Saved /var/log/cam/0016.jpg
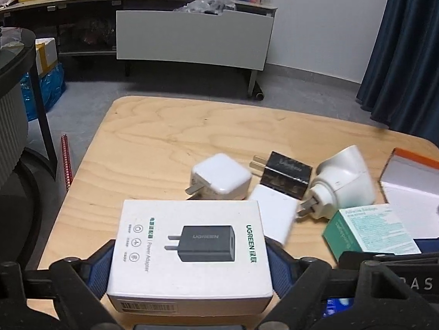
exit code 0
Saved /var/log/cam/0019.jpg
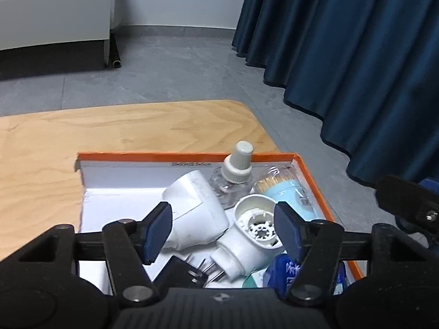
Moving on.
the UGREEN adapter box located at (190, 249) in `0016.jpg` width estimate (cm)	7.2
